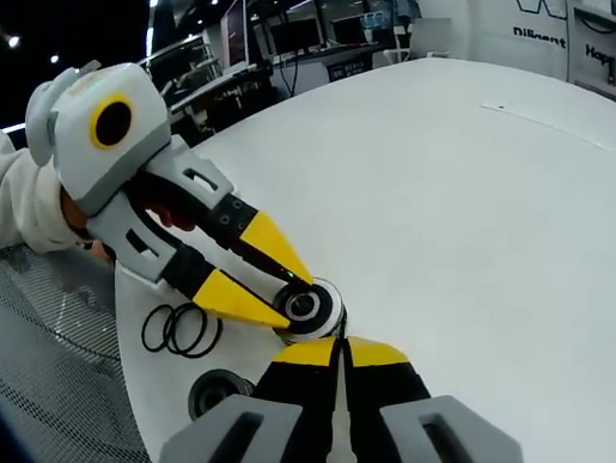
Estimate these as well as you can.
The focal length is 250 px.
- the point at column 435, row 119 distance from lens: 0.30 meters
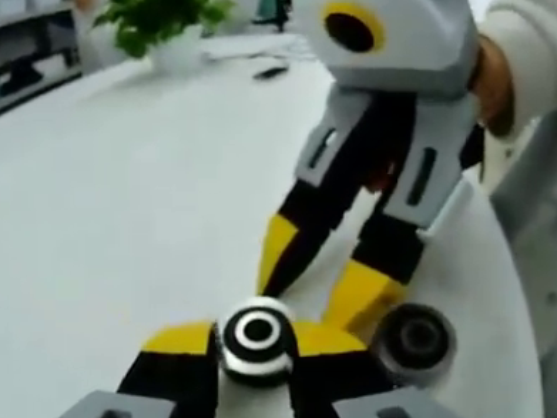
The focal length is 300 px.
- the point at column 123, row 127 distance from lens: 0.40 meters
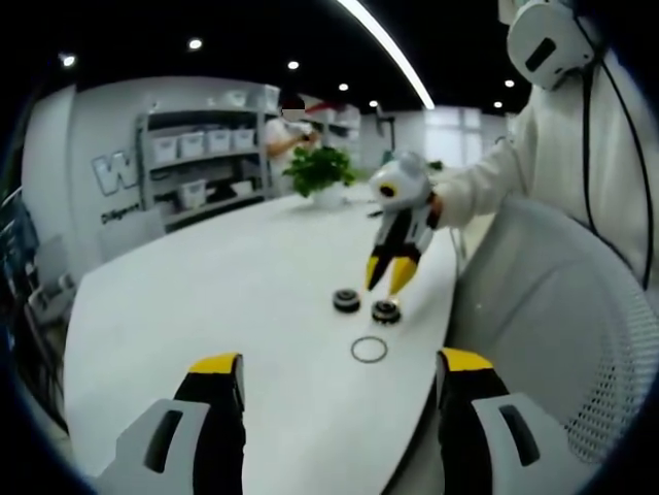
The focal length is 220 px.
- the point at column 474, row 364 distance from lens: 0.08 meters
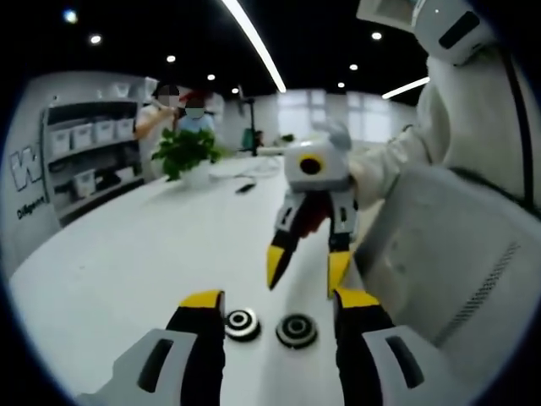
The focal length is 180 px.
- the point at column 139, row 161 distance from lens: 2.14 meters
